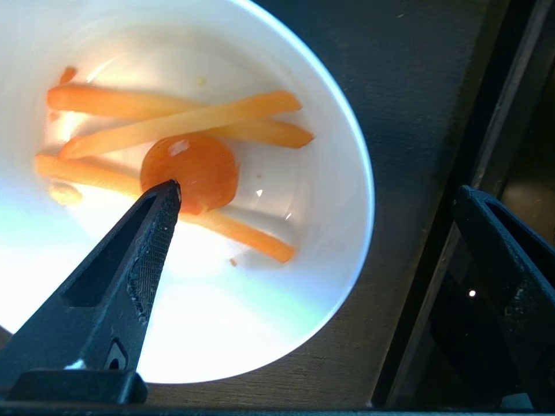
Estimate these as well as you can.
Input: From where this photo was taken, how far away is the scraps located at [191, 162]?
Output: 132 mm
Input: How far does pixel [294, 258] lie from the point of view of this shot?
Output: 135 mm
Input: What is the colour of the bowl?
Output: White.
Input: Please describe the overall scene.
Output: A white bowl containing several orange strips and a rounded, shiny orange item rests on a dark surface. Two black gripper fingers extend into view from the lower left and the right. Bright light falls across part of the bowl.
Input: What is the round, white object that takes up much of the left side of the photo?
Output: It is a bowl.
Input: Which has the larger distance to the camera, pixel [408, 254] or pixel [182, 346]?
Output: pixel [408, 254]
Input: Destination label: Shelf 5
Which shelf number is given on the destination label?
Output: Shelf 5.
